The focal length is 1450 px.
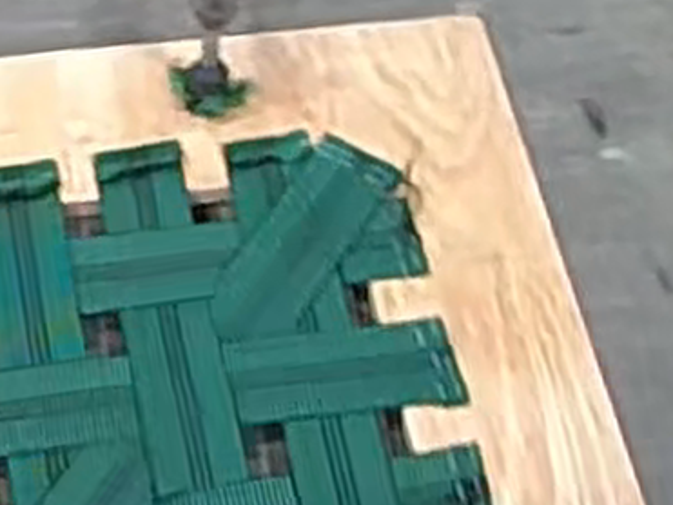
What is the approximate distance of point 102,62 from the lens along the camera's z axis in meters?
0.80

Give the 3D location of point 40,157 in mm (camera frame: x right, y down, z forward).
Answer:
(-155, -50, 754)

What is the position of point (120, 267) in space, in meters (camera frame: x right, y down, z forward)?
(-0.109, 0.008, 0.728)

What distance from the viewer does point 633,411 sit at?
2.404 feet

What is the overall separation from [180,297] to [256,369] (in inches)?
2.16

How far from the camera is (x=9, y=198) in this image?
74.0cm

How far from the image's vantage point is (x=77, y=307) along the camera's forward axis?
0.72 m

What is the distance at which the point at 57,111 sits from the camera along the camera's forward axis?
775 millimetres

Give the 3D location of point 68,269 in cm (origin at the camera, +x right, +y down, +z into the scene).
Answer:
(-13.6, 0.9, 72.5)

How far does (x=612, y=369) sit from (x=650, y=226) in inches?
3.51

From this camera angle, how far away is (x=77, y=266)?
72.7 cm

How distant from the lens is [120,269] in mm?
727

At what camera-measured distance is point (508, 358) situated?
0.72 m

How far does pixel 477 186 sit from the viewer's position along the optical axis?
2.532 ft
